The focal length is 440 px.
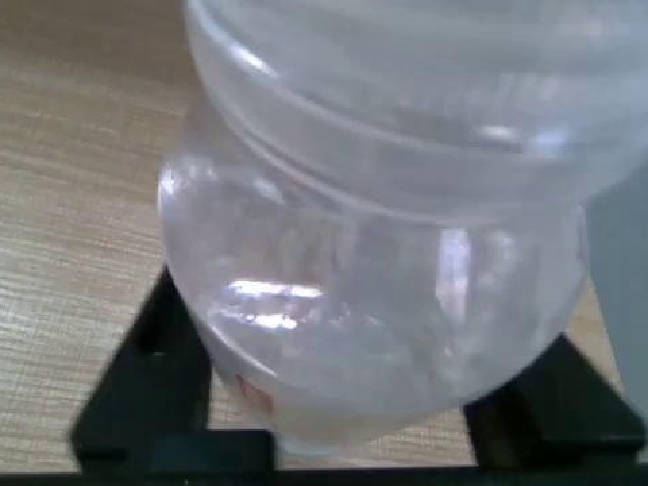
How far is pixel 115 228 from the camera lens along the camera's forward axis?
21.4cm

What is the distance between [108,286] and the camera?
201mm

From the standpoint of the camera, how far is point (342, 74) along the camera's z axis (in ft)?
0.765

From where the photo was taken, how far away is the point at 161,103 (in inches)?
10.14

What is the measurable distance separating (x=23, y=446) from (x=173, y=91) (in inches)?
8.04

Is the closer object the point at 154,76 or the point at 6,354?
the point at 6,354

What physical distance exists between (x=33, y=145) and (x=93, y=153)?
0.102ft

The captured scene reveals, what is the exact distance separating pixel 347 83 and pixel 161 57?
0.129m

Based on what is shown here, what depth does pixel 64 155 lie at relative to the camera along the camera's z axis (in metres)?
0.223

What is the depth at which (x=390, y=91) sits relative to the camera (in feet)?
0.778

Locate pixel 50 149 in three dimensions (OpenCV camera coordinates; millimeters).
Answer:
(-147, -51, 222)

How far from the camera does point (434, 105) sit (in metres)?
0.242

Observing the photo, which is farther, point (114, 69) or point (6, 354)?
point (114, 69)

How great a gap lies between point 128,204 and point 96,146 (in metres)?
0.041

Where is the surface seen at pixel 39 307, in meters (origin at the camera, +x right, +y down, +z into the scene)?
(-0.128, 0.029, 0.187)

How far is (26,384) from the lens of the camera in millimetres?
173

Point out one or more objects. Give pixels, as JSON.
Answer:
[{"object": "water bottle", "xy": [373, 270]}]
